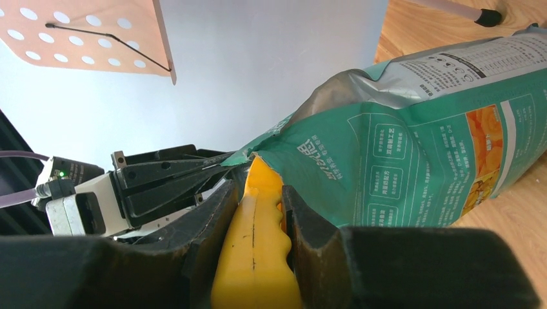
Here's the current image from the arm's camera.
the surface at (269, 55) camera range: 0.69 metres
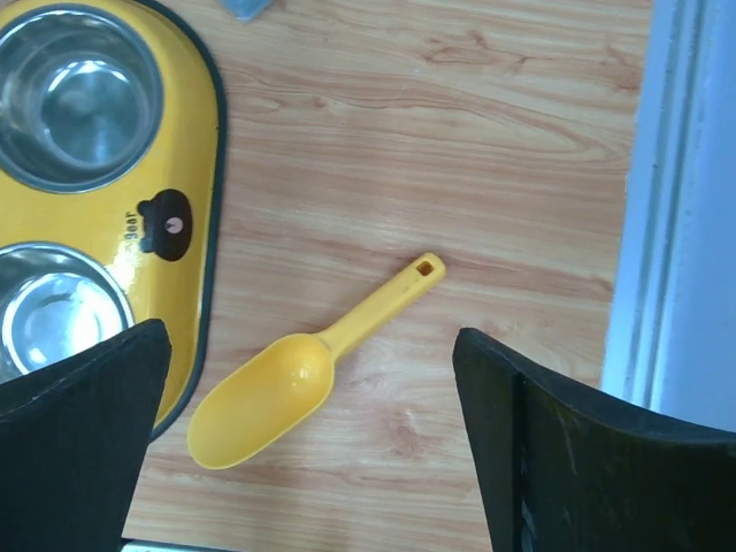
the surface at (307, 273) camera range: 0.40 metres
